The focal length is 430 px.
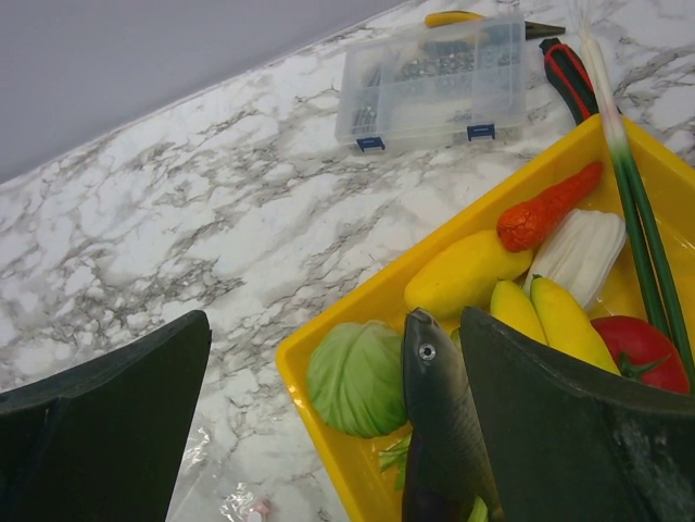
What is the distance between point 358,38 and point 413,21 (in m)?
0.075

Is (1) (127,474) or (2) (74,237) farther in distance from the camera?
(2) (74,237)

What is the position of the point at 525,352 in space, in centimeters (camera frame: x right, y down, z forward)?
(4.1, 2.1, 10.0)

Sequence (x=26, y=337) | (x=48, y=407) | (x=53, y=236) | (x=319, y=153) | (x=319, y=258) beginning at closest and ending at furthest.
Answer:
(x=48, y=407) < (x=319, y=258) < (x=319, y=153) < (x=26, y=337) < (x=53, y=236)

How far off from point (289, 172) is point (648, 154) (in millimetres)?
379

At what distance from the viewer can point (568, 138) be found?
366 millimetres

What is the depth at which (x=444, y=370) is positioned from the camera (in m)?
0.265

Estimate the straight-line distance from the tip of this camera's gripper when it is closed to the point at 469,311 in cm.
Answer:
4.6

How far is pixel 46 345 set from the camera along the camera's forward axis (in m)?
0.603

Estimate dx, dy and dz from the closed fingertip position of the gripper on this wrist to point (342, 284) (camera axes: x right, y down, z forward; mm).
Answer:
(-2, 3, 318)

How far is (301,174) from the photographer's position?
535 mm

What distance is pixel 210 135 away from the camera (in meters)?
0.619

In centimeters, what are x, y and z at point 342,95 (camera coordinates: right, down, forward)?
(-0.9, -19.7, 49.9)

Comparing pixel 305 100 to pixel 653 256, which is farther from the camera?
pixel 305 100

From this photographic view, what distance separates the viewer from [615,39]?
44.4cm

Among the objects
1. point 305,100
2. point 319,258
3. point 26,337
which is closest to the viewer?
point 319,258

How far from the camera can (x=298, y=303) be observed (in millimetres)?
479

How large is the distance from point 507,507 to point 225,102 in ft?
2.115

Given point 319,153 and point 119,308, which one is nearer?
point 319,153

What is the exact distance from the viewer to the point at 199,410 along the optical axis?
18.96 inches

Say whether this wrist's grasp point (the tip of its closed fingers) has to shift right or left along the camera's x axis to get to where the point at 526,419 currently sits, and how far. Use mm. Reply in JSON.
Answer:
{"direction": "right", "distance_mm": 45}

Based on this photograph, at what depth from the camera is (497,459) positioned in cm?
11.2

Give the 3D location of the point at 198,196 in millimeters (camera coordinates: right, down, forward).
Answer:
(-210, -92, 588)

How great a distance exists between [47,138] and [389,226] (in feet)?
2.073

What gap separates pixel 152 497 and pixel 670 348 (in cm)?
33.2

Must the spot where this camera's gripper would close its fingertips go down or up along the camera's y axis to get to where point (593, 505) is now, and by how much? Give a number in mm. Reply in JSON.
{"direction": "down", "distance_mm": 21}

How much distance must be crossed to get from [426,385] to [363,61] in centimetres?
40.4
